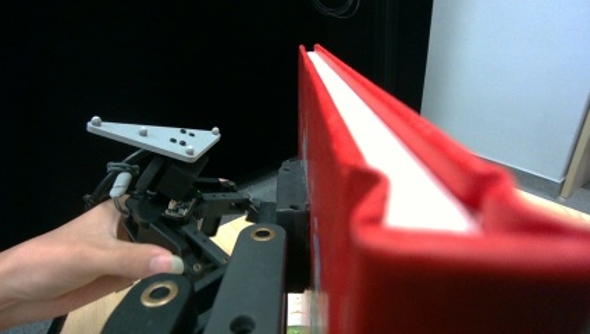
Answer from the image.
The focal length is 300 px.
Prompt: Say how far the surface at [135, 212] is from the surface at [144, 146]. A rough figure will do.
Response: Around 48 millimeters, point to point.

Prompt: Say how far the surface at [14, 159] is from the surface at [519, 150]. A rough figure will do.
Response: Around 2021 millimeters, point to point.

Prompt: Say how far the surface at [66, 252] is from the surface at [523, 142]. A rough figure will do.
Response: Around 1665 millimeters, point to point.

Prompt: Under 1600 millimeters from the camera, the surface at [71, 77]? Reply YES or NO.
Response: YES.

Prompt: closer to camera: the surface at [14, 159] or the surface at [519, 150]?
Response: It's the surface at [14, 159].

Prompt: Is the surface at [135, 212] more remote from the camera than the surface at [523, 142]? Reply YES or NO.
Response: NO.

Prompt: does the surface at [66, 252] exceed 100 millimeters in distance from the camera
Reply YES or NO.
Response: YES.

